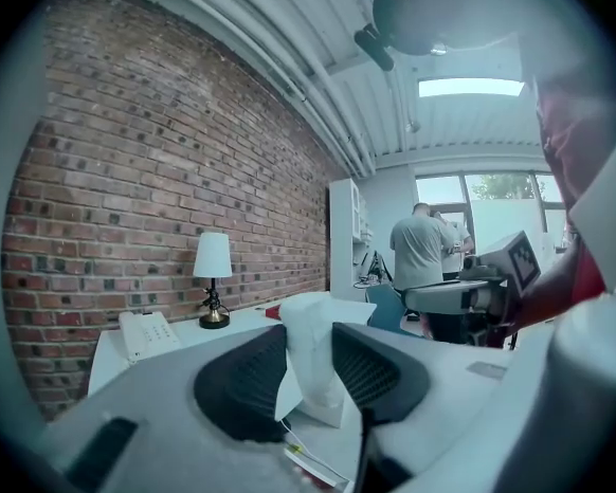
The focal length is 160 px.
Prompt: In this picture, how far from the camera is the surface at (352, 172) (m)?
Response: I'd say 2.711 m.

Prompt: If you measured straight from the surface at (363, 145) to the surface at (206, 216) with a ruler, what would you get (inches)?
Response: The distance is about 82.2 in.

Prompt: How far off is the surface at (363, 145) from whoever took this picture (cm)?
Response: Approximately 188.0 cm.

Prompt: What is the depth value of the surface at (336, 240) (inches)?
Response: The depth is 66.5 in.

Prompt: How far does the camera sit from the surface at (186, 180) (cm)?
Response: 59.7 cm or so.

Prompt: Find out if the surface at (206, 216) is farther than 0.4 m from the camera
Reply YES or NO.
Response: YES

